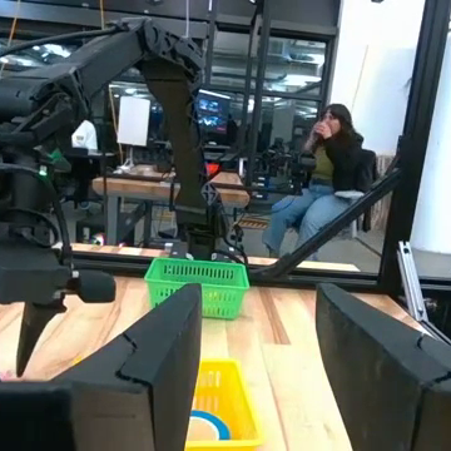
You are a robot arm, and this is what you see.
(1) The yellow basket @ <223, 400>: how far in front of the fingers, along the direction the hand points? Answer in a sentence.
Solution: The approach-axis offset between the TCP and the yellow basket @ <223, 400> is 210 mm.
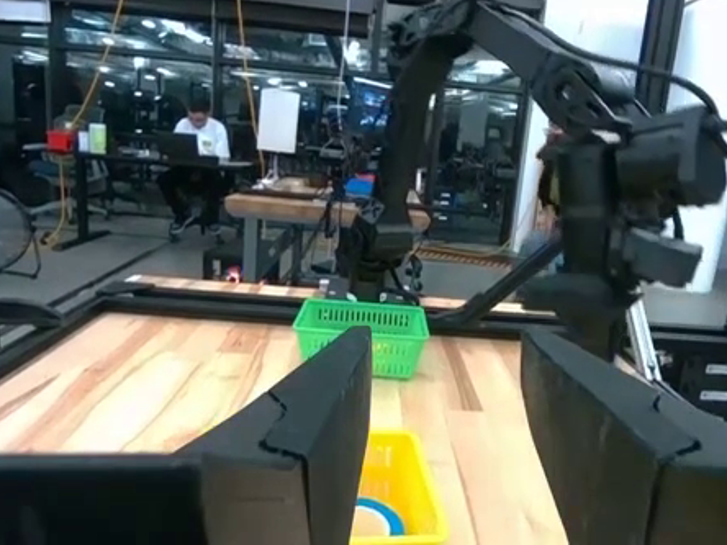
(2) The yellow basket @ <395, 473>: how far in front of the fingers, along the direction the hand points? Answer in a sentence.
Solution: The approach-axis offset between the TCP and the yellow basket @ <395, 473> is 216 mm.
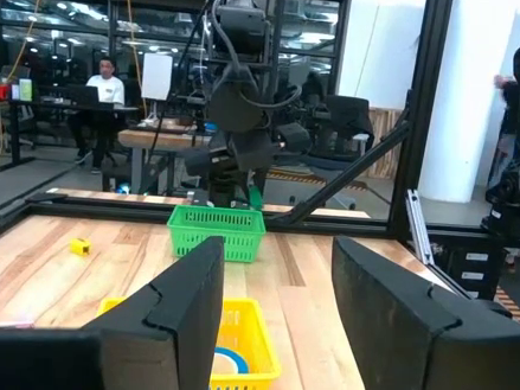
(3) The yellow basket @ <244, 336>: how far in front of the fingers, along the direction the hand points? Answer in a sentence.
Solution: The approach-axis offset between the TCP and the yellow basket @ <244, 336> is 215 mm.
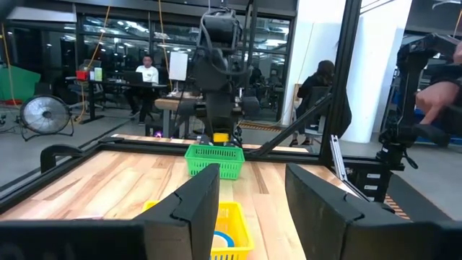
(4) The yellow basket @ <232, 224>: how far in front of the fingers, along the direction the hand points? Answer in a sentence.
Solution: The approach-axis offset between the TCP and the yellow basket @ <232, 224> is 214 mm.
